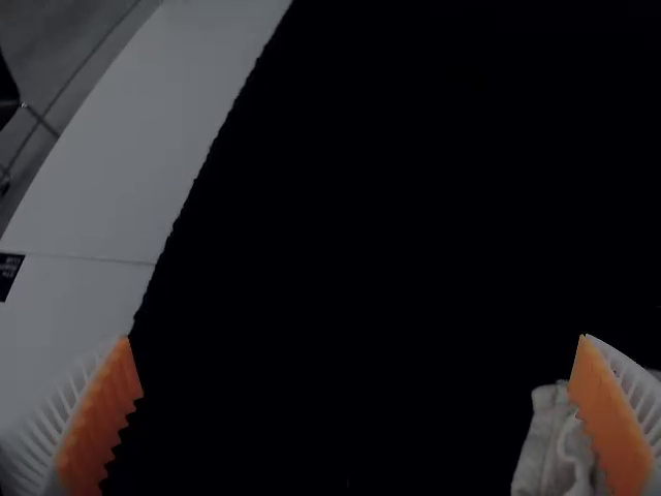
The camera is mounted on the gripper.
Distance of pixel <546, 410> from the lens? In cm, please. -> 25.1 cm
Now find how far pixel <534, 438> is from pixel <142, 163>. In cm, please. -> 38.2 cm
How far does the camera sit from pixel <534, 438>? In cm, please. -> 24.7 cm
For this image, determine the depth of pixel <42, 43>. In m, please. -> 2.354 m
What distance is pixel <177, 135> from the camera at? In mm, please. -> 469 mm
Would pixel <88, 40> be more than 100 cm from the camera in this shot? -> yes
